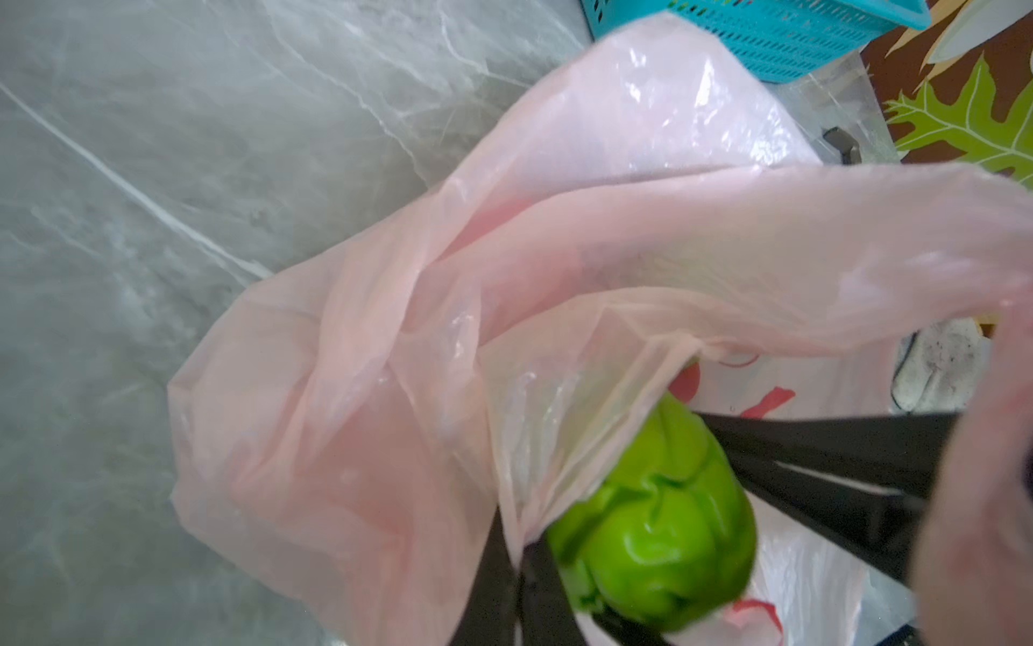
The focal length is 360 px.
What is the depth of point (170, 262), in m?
0.16
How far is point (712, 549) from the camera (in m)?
0.09
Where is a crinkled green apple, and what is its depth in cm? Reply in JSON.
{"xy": [659, 520], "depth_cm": 8.6}
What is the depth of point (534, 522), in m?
0.08
